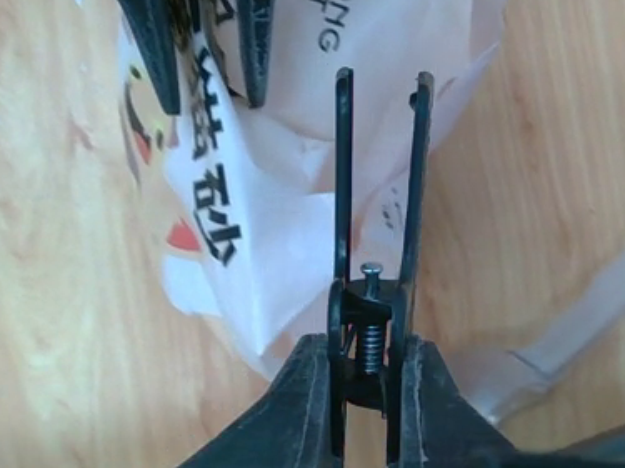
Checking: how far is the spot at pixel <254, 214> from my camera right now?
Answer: That's 0.199 meters.
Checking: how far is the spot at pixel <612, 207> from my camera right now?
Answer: That's 0.382 meters.
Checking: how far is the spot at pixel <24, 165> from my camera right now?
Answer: That's 0.390 meters.
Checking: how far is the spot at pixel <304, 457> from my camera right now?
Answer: That's 0.087 meters.
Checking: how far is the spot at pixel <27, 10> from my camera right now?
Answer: That's 0.398 meters.
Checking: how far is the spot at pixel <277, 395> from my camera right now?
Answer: That's 0.110 meters.
